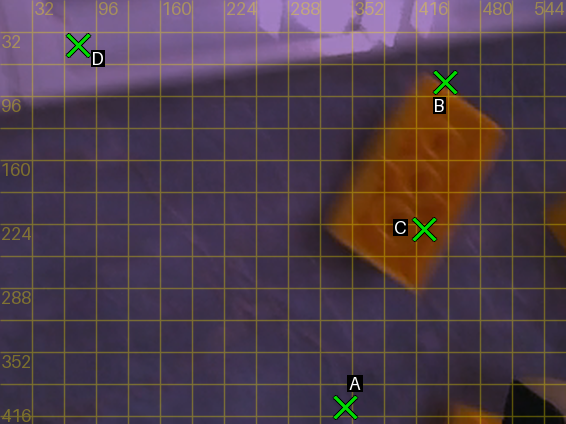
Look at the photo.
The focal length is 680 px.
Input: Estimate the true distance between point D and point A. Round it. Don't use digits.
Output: Six inches
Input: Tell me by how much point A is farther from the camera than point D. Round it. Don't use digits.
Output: Two inches
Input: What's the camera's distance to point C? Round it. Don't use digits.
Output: Nine inches
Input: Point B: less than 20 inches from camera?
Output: Yes
